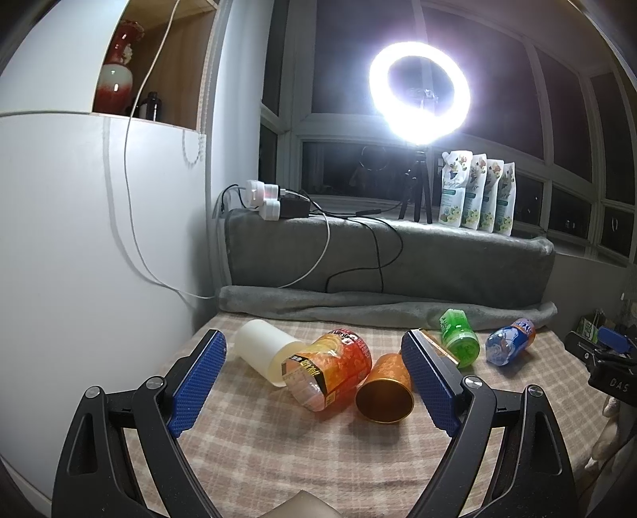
Point to a white cylinder, then give the depth in cm. (264, 351), 30 centimetres
Give me the direct distance from pixel (213, 182) to pixel (169, 240). Round it. 18 centimetres
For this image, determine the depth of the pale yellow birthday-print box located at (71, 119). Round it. I don't see a pale yellow birthday-print box.
